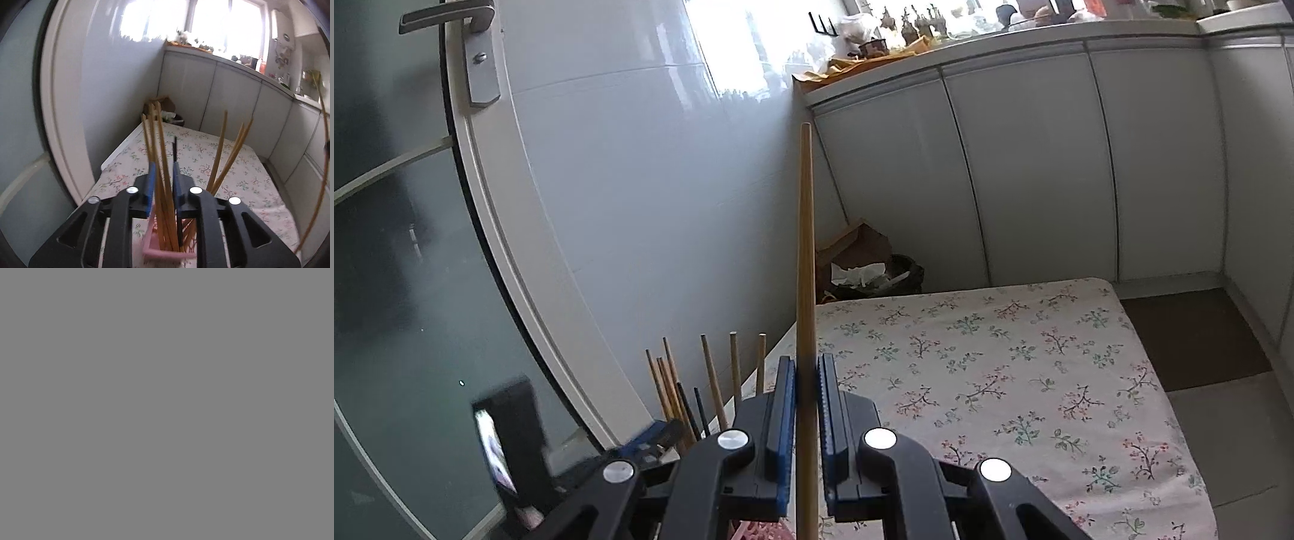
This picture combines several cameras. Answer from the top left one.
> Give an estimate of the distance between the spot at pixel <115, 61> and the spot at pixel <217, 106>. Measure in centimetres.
approx. 79.3 centimetres
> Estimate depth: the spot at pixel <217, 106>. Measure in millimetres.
approx. 909 millimetres
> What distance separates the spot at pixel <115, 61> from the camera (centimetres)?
approx. 38.1 centimetres
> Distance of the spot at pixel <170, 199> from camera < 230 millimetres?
yes
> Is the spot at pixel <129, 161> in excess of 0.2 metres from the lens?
yes
